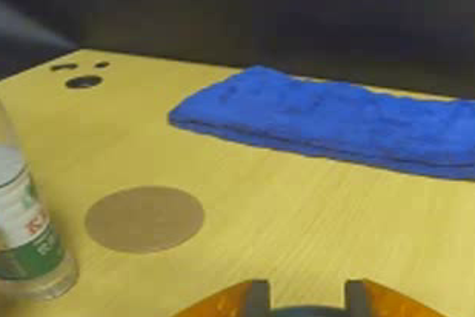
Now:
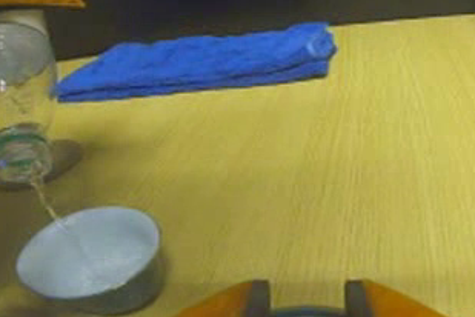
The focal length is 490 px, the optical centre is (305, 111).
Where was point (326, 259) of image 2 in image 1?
out of view
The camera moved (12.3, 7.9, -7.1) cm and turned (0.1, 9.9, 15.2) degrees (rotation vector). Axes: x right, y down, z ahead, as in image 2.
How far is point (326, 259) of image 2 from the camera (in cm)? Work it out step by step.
In image 1: out of view, so can't triangulate
Depth by eye ≈ 28.0 cm
